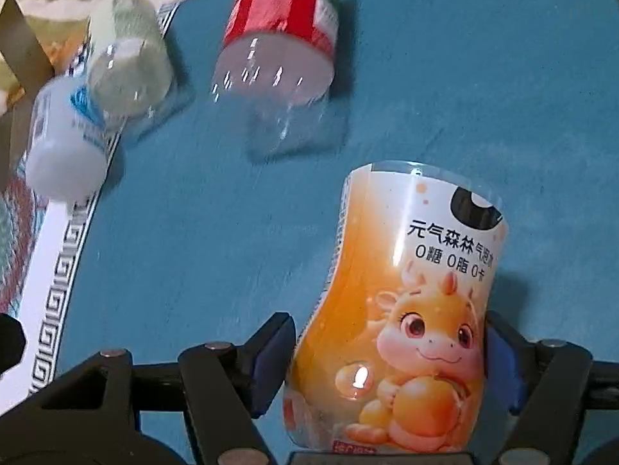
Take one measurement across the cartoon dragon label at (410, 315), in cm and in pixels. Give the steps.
Physical size ≈ 4.4 cm
Edge pixels: (320, 299), (486, 330)
Apparent size = √((486 − 320)² + (330 − 299)²) = 169 px
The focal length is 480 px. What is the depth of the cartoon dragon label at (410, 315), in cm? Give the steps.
Distance = focal length × physical size / apparent size = 480 × 4.4 / 169 = 12.5 cm
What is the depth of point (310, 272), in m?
0.232
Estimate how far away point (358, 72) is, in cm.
27.5
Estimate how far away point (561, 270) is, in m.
0.202
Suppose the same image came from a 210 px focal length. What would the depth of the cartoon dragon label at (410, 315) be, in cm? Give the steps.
Distance = focal length × physical size / apparent size = 210 × 4.4 / 169 = 5.5 cm
